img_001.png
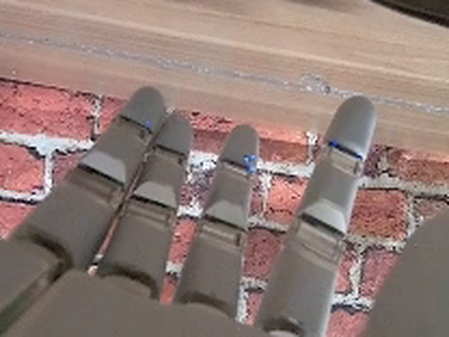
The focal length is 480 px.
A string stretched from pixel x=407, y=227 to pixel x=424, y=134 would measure 0.152 m.
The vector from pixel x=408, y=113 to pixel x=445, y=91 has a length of 0.087 m.
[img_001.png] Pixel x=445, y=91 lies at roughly 0.284 m from the camera.
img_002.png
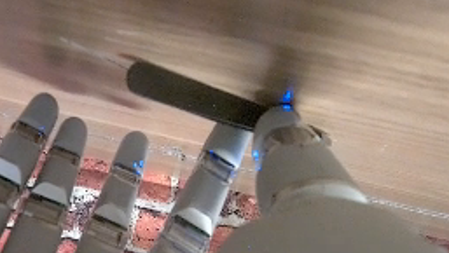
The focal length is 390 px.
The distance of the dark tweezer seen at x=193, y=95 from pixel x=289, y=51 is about 0.041 m.
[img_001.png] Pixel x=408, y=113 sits 0.370 m from the camera.
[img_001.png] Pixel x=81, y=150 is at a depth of 0.647 m.
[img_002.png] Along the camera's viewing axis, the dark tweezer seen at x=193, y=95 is 0.141 m out.
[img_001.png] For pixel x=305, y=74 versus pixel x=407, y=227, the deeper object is pixel x=407, y=227.
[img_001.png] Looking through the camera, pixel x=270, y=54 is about 0.278 m away.
